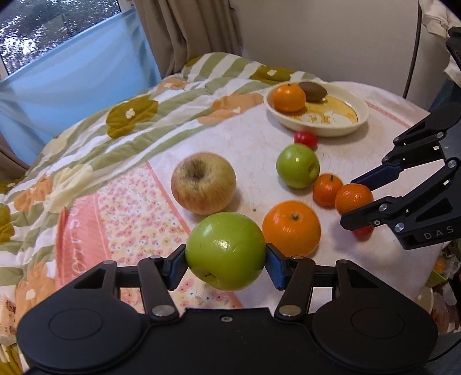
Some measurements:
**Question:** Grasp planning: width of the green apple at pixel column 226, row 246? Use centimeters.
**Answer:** Somewhere near 5.1 cm.

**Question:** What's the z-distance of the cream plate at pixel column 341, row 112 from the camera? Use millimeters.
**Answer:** Depth: 345 mm.

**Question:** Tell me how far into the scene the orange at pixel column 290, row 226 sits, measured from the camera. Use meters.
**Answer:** Roughly 0.183 m from the viewpoint.

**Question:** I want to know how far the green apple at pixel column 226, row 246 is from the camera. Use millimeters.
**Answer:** Estimated at 122 mm.

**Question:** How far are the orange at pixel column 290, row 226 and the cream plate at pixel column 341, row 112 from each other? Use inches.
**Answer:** Around 11.8 in, point to point.

